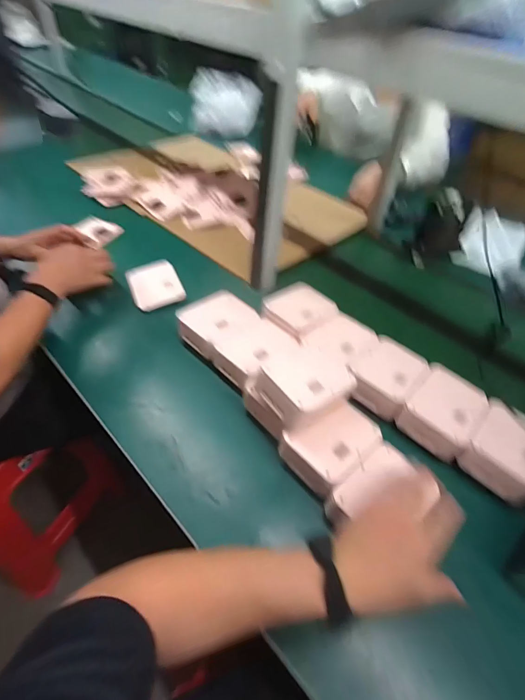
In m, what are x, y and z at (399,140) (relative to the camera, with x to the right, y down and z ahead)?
(0.334, -0.511, 0.896)

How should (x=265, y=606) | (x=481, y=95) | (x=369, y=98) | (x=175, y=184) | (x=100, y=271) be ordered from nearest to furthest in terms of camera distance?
1. (x=265, y=606)
2. (x=481, y=95)
3. (x=100, y=271)
4. (x=175, y=184)
5. (x=369, y=98)

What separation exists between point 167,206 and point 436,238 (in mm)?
707

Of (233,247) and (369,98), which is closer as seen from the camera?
(233,247)

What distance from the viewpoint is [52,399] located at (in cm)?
92.4

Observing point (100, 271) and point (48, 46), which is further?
point (48, 46)

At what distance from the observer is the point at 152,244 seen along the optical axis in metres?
0.88

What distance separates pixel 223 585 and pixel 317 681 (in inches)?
7.10

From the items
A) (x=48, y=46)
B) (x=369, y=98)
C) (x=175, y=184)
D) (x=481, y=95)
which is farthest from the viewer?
(x=48, y=46)

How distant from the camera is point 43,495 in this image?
1.14 meters

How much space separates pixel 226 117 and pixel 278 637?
1701 mm

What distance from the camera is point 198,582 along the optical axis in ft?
1.07

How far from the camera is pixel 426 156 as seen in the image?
115.6cm

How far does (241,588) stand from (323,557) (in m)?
0.08

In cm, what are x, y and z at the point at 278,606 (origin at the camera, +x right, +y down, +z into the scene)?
(1.5, 23.0, 33.0)

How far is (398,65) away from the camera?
1.578ft

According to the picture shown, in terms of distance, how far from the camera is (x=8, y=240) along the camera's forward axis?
0.76 meters

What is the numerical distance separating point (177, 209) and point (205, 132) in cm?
72.4

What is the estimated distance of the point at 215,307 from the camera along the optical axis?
0.69m

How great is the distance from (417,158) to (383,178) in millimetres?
314

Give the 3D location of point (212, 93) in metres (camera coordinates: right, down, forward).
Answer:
(-0.200, -1.029, 1.476)

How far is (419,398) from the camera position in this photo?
55.2 cm

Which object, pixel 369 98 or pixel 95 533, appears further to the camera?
pixel 369 98
